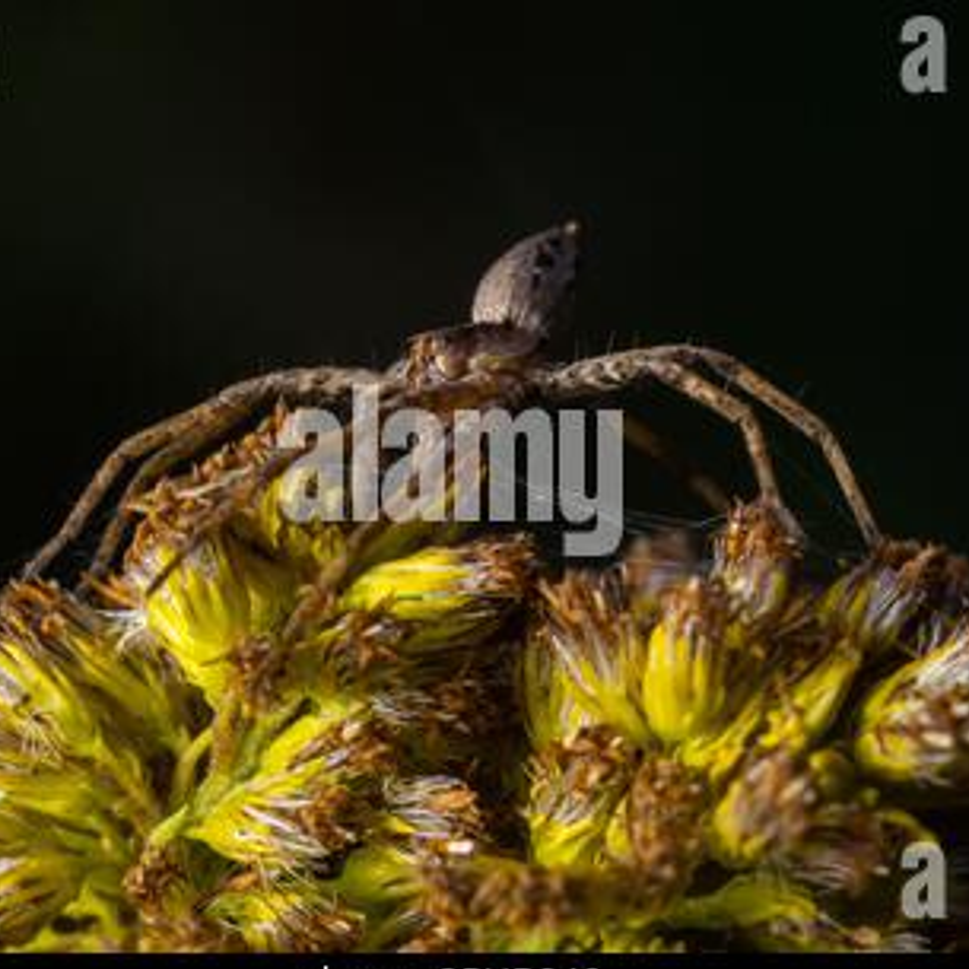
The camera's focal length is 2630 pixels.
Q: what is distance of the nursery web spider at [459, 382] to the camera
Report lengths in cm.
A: The picture puts the nursery web spider at [459, 382] at a depth of 10.2 cm.
